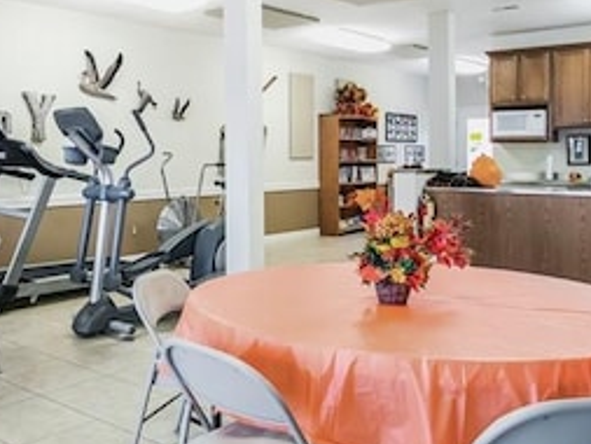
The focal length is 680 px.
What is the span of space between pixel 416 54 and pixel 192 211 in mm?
5849

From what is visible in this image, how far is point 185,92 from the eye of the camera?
27.4 ft

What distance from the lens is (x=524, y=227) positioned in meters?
6.79

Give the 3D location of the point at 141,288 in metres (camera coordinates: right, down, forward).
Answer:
(-0.65, 0.28, 2.84)

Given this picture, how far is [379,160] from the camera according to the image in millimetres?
12003

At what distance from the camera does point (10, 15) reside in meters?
6.15

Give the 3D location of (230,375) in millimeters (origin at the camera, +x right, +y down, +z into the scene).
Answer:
(-187, 403, 1871)

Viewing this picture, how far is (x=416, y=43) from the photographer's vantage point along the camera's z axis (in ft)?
32.5

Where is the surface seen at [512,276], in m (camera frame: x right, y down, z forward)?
(0.88, 0.21, 3.18)

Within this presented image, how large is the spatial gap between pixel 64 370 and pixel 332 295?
2251mm

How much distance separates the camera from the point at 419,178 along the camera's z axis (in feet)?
23.8

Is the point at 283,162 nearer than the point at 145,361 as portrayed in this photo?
No

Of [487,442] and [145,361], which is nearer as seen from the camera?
[487,442]

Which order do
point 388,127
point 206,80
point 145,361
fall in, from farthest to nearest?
point 388,127, point 206,80, point 145,361

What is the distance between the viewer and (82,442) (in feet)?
10.4

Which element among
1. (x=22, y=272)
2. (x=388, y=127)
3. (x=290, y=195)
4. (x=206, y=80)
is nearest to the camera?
(x=22, y=272)

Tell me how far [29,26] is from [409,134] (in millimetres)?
8334

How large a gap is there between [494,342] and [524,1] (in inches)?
234

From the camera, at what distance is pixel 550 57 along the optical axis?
8.92 meters

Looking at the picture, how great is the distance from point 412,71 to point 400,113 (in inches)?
34.1

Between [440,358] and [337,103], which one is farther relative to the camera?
[337,103]

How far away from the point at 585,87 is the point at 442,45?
7.18 ft

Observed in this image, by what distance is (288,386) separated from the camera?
210 centimetres
